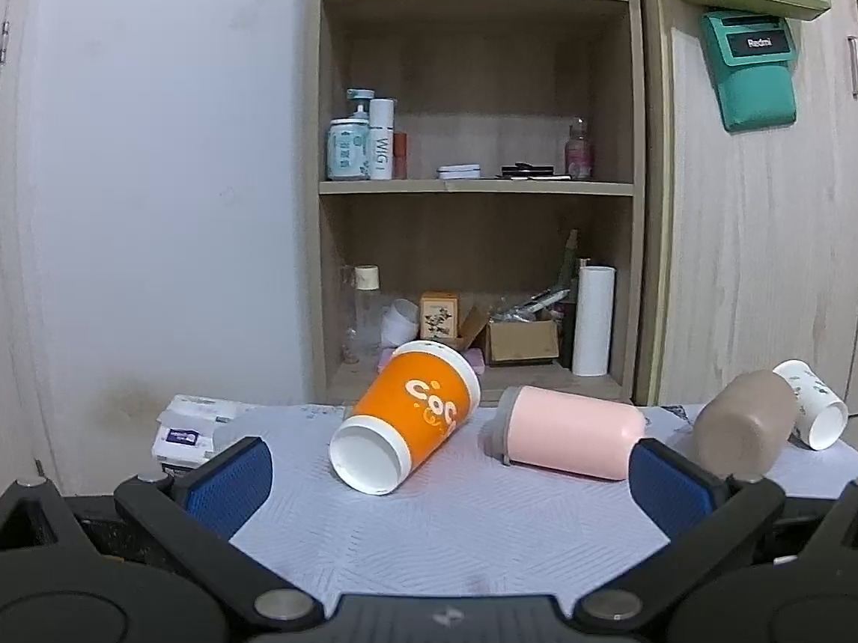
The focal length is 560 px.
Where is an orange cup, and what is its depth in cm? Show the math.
Position in the image: (408, 427)
Opposite edges: (367, 390), (437, 448)
Size in pixels = sqrt((437 - 367)**2 + (448 - 390)**2) = 91 px
True size ~ 7.0 cm
Distance = focal length * true size / size in pixels = 560 * 7.0 / 91 = 43.1 cm
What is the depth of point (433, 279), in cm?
108.3
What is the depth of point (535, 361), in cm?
96.2
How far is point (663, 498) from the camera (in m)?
0.12
